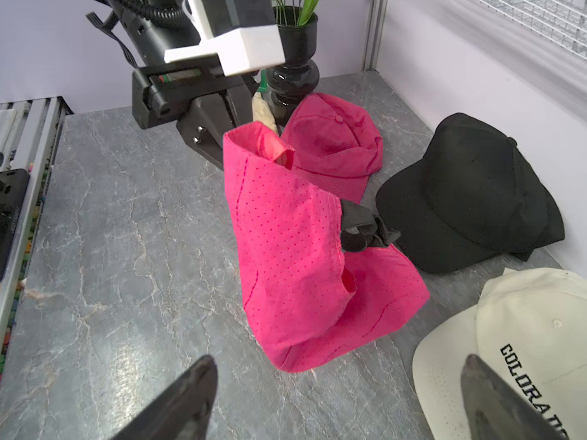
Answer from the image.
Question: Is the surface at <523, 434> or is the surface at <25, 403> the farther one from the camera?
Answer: The surface at <25, 403> lies farther out.

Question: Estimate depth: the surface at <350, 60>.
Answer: It's 750 millimetres away.

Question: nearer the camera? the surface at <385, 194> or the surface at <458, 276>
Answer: Should be the surface at <458, 276>.

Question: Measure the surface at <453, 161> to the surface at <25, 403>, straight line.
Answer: Best guess: 544 millimetres.

